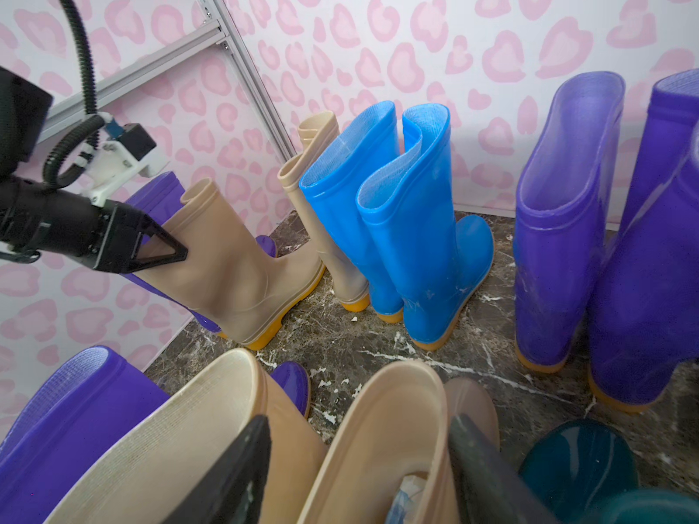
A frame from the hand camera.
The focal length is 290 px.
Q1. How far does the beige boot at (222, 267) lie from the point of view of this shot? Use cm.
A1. The depth is 43.8 centimeters.

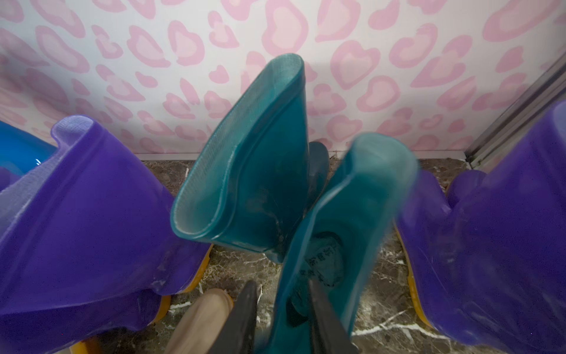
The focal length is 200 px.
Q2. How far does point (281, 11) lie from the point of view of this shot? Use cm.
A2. The depth is 27.3 centimeters.

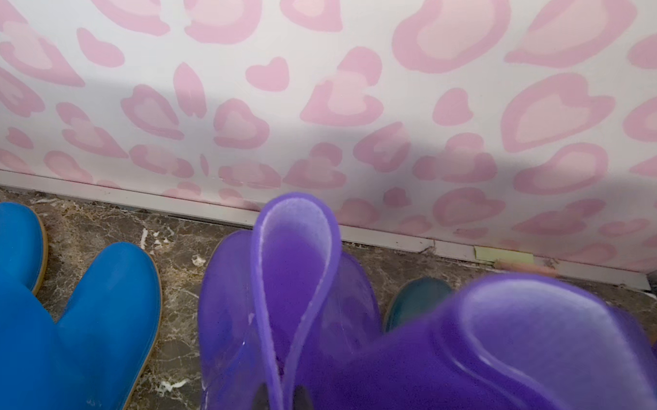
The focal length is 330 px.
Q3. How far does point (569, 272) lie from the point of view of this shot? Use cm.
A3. The depth is 47.6 centimeters.

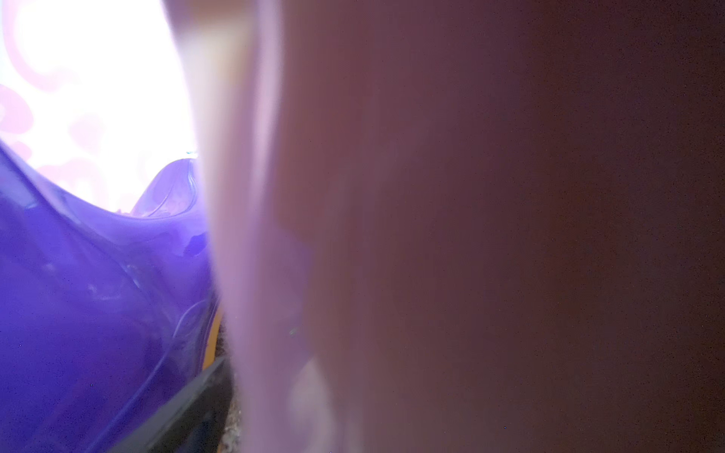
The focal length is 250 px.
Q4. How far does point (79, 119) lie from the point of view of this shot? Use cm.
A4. The depth is 25.8 centimeters.

